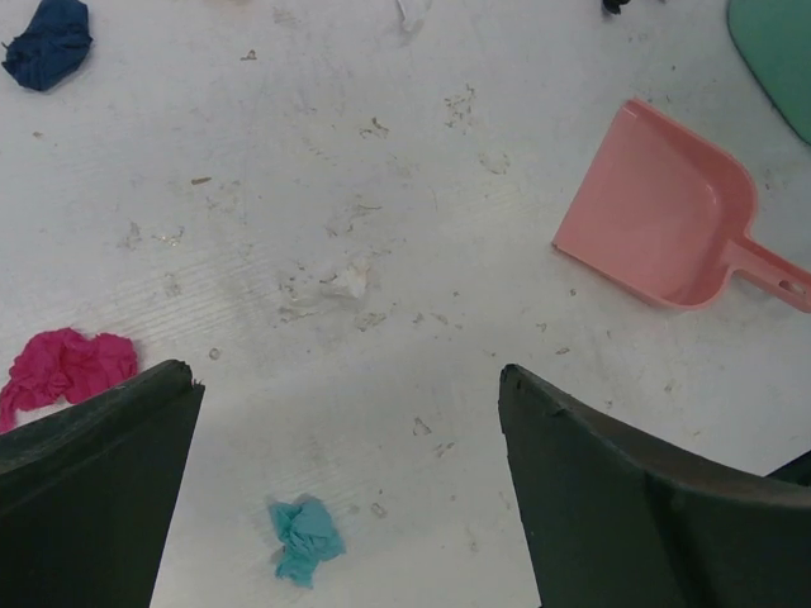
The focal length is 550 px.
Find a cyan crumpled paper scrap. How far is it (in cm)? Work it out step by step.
Position in the image: (307, 538)
Edges: (282, 544), (341, 537)
Size in pixels = √((341 - 282)² + (544 - 537)²) = 59 px
Physical size ≈ 3.6 cm
Depth = focal length · physical size / size in pixels = 550 · 3.6 / 59 = 33.6 cm
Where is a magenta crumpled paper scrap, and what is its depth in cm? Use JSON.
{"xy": [63, 367], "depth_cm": 30.8}
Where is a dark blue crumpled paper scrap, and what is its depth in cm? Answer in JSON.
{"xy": [48, 43], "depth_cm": 31.7}
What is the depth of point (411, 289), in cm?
37.5
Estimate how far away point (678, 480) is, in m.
0.071
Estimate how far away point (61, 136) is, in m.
0.329
